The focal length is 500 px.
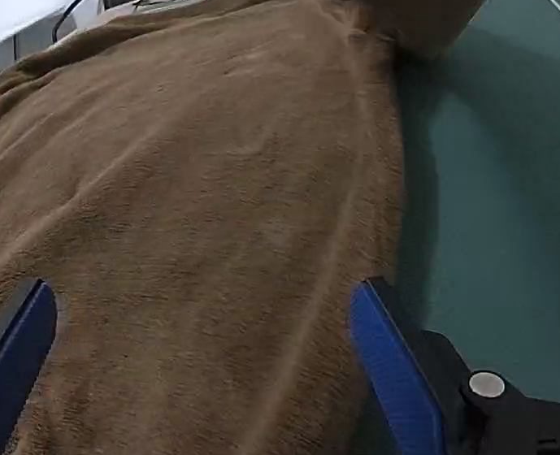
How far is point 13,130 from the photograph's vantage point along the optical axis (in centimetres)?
40.9

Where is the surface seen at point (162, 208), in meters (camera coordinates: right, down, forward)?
(-0.055, -0.009, 0.234)

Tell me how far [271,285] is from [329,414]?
6.2 centimetres

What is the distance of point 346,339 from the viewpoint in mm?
143

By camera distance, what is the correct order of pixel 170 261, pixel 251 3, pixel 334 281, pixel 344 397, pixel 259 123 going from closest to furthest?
pixel 344 397
pixel 334 281
pixel 170 261
pixel 259 123
pixel 251 3

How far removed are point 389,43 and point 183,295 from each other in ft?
0.719

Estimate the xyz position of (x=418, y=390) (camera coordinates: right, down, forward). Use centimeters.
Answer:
(2.4, 2.8, 8.1)

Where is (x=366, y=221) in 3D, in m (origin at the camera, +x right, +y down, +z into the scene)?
(0.032, -0.002, 0.185)

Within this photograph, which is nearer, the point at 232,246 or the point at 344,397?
the point at 344,397

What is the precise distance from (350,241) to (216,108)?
16.6 cm

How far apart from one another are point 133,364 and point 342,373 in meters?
0.072

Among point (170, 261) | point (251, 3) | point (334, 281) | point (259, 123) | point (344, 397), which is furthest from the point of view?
point (251, 3)

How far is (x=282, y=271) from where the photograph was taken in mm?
182

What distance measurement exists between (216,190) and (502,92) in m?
0.166

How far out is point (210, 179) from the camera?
0.804 ft

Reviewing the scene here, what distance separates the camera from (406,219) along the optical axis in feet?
0.648

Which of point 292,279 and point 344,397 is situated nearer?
point 344,397

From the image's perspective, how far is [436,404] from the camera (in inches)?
3.01

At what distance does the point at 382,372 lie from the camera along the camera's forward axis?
98mm

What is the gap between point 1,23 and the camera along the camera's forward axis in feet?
8.294

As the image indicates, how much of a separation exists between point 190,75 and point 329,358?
0.975 feet

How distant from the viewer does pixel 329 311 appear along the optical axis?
0.154m

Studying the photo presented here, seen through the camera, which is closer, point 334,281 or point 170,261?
point 334,281
